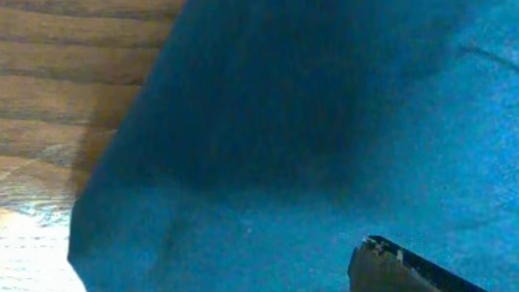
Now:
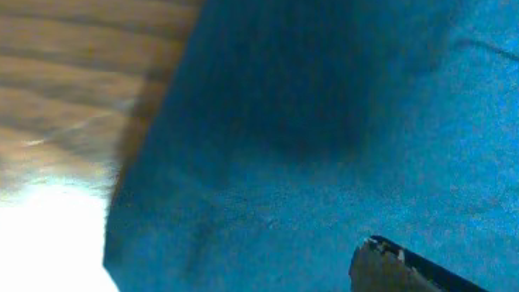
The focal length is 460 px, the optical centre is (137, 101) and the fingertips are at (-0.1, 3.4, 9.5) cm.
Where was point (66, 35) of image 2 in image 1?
[40, 58]
